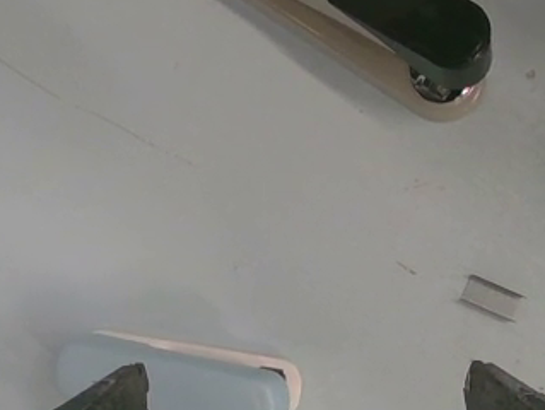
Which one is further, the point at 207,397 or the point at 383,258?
the point at 383,258

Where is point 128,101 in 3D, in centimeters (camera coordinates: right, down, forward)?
(-6.8, -4.8, 33.0)

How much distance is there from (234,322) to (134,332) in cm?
5.0

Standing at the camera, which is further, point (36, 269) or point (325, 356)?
point (36, 269)

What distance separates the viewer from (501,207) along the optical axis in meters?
0.302

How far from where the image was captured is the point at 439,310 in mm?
301

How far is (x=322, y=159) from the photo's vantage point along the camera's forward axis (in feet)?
1.034

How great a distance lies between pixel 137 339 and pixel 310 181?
110 mm

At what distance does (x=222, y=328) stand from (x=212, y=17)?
0.146m

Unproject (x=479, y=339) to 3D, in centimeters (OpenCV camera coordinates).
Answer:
(9.5, 6.1, 29.8)

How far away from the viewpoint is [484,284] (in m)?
0.300

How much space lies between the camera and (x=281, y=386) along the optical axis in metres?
0.264

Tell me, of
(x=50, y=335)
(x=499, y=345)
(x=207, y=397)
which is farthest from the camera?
(x=50, y=335)

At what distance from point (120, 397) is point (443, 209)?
0.213 metres

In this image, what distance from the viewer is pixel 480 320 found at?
29.8cm

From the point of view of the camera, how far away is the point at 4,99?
0.339 m

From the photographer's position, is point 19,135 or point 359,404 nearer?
point 359,404

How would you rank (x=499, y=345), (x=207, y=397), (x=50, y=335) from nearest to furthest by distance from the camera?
(x=207, y=397), (x=499, y=345), (x=50, y=335)

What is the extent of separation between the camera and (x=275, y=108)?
12.60 inches

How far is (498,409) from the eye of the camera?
11.6 cm

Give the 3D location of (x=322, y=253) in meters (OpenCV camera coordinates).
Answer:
(0.023, 0.023, 0.311)

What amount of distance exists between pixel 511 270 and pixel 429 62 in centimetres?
10.5

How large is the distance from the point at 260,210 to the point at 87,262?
0.287 feet
